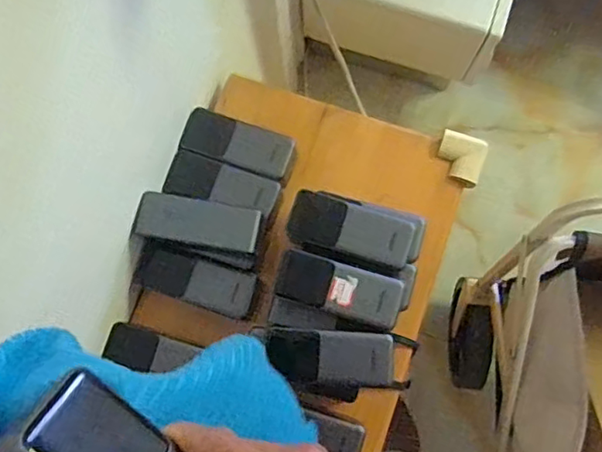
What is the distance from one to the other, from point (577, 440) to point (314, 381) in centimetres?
29.2

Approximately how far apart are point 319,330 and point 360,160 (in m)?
0.242

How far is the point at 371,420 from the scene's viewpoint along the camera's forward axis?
2.264ft

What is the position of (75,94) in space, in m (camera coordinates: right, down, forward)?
(-0.174, -0.102, 0.454)

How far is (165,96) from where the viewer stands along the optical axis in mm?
630

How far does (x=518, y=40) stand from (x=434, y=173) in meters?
0.685

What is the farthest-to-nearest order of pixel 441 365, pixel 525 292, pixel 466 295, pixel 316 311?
pixel 441 365
pixel 466 295
pixel 525 292
pixel 316 311

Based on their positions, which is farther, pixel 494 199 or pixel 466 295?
pixel 494 199

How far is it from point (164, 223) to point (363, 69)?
2.115 feet

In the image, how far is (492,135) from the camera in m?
1.217

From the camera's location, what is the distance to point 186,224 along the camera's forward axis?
0.654 metres

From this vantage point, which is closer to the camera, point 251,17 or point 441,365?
point 251,17

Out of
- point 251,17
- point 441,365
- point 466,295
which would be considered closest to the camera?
point 251,17

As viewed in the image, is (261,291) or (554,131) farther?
(554,131)

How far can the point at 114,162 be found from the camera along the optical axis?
1.833 feet

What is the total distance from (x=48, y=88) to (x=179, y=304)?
342mm

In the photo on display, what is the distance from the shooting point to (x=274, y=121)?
2.459 feet

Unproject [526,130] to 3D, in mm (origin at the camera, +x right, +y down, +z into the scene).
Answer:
(456, -193, 1191)

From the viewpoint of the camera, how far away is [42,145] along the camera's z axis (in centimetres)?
43.1

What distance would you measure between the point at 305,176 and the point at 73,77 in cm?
35.8

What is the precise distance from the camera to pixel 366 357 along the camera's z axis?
1.953ft

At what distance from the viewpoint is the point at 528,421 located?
70.6 centimetres

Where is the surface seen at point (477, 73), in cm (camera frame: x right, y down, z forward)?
(29.2, -25.3, 97.9)
